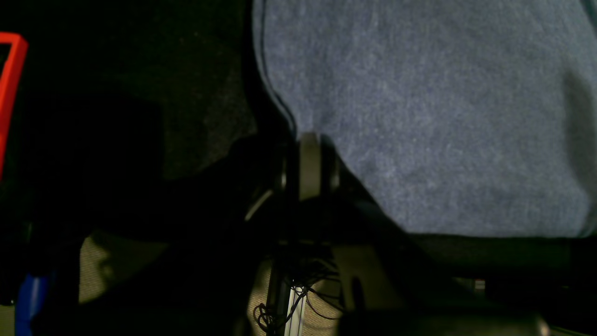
> Which has more distance from the camera: the t-shirt at (443, 117) or pixel (177, 94)?
t-shirt at (443, 117)
> If I'm looking through this camera, how far away is the red clamp at (11, 84), in millimeters? No need to be exact. Number only.
86
> Could you work out the distance between pixel (177, 94) and the t-shirt at (443, 117), in millimeters? No need to be exact. Number only.
139
> What is the direct line distance between the red clamp at (11, 84) and pixel (566, 142), in millimeters? No need to be exact. Number only.
309
> Looking at this photo, is pixel (301, 59) farther from the camera than pixel (580, 210)? Yes or no?
No.
> Is pixel (359, 13) out past 77mm from the camera? Yes or no?
Yes.
> From the viewpoint of this shot, is pixel (566, 142) under 70mm away? Yes or no?
No.
